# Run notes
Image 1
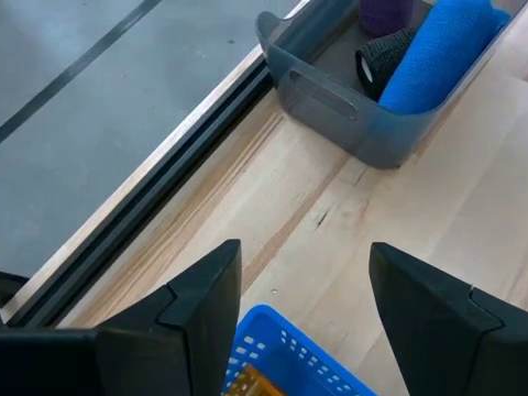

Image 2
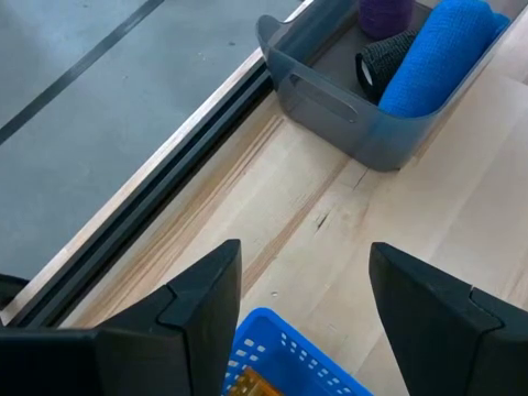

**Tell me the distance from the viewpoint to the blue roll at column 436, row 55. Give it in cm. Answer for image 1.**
Approximately 23.4 centimetres

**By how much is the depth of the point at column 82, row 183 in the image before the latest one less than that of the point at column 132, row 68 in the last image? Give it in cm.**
22.3 centimetres

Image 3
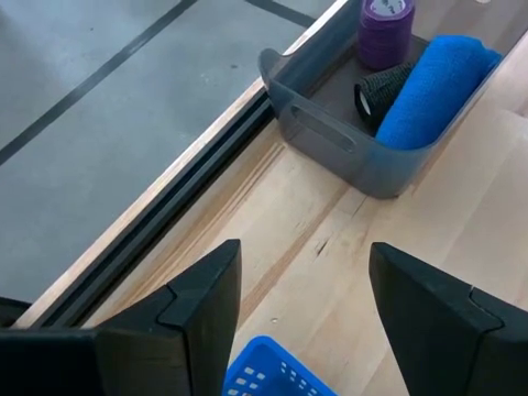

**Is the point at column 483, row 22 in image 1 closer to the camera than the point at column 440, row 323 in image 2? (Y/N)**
N

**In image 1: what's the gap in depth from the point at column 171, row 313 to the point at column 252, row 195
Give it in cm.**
Approximately 22.0 centimetres

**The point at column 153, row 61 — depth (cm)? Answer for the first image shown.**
Approximately 156.2 centimetres

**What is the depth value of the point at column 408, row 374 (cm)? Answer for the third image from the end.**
Approximately 8.3 centimetres

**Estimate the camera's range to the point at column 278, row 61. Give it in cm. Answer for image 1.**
Approximately 24.6 centimetres

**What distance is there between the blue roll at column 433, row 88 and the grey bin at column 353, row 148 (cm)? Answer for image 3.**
Approximately 7.3 centimetres

